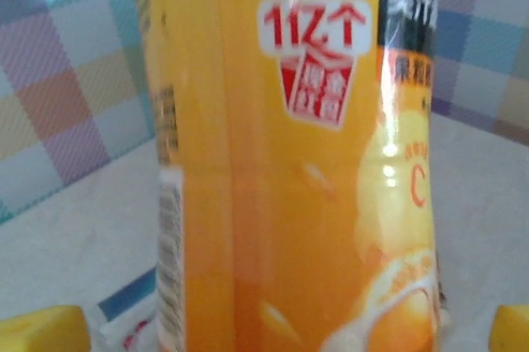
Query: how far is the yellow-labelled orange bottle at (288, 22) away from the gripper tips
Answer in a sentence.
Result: From the end effector fingertips to the yellow-labelled orange bottle at (288, 22) it is 64 millimetres.
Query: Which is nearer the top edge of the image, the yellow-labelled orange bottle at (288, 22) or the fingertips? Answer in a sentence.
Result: The yellow-labelled orange bottle at (288, 22) is nearer the top of the image than the fingertips.
